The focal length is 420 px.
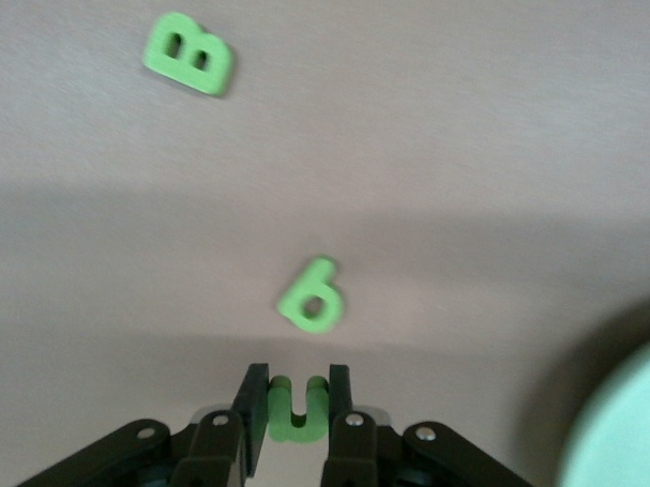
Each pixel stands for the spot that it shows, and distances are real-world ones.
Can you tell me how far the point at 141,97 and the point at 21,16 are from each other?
57mm

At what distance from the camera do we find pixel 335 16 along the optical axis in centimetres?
17.0

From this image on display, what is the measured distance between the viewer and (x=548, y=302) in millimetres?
192

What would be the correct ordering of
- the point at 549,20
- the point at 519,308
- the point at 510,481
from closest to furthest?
the point at 510,481
the point at 549,20
the point at 519,308

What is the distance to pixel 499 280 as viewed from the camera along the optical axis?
0.19 meters

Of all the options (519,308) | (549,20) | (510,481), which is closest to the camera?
(510,481)

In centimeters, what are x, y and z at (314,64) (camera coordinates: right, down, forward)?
(-0.5, -7.5, 17.3)

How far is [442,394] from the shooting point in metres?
0.20

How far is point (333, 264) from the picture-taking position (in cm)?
18.9

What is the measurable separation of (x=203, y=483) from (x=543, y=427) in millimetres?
184

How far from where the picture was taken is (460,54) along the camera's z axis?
17.2cm

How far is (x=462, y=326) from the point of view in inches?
7.65

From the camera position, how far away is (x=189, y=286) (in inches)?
7.55

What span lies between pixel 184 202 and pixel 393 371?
0.411 feet

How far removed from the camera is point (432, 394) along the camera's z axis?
0.20 m

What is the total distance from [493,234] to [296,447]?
141mm

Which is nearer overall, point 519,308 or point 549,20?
point 549,20

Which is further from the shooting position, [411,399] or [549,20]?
[411,399]

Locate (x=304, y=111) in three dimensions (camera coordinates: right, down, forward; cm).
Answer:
(-0.9, -5.6, 17.7)

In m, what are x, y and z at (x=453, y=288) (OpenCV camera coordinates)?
(0.059, 0.021, 0.191)

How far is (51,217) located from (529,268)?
0.716ft

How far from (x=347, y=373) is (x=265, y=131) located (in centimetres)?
10.5

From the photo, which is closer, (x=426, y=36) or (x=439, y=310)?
(x=426, y=36)
